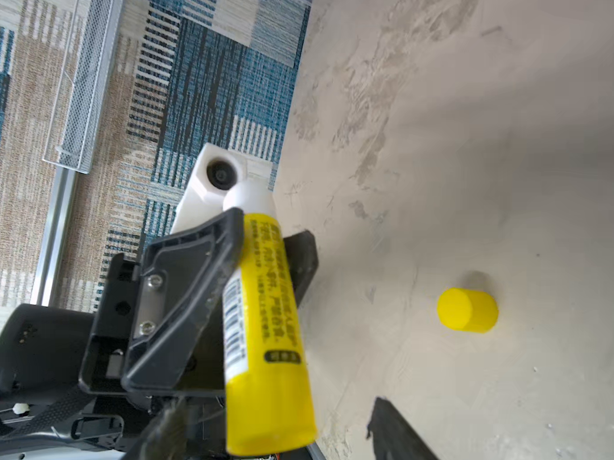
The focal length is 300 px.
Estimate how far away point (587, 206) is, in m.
0.158
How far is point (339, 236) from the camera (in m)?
0.371
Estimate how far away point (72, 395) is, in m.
0.179
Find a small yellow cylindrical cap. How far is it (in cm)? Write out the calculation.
Pixel: (467, 310)
Edges: (465, 331), (470, 289)
Apparent size = √((470 - 465)² + (331 - 289)²) = 42 px
Actual size ≈ 2.5 cm
Depth = focal length · actual size / apparent size = 300 · 2.5 / 42 = 17.9 cm
